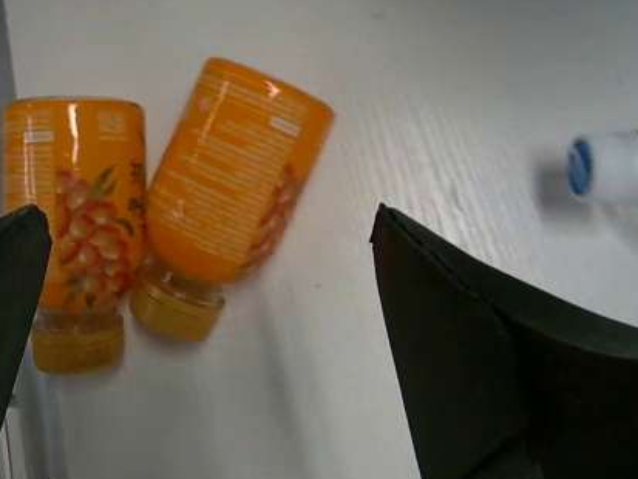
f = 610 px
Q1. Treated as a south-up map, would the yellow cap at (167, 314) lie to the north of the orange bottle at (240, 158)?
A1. yes

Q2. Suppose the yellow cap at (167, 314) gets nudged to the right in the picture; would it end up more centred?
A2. yes

